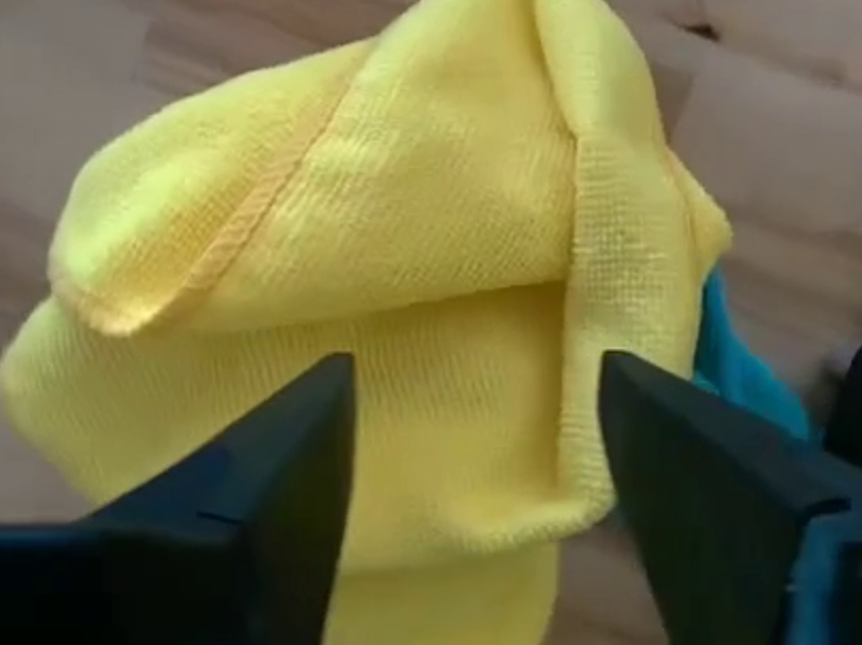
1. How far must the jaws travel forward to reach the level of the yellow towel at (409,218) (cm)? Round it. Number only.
4
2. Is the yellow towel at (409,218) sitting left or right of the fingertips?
left
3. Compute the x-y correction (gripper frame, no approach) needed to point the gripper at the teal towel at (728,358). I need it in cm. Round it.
right 8 and down 4
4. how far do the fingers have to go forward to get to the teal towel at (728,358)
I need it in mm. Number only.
85
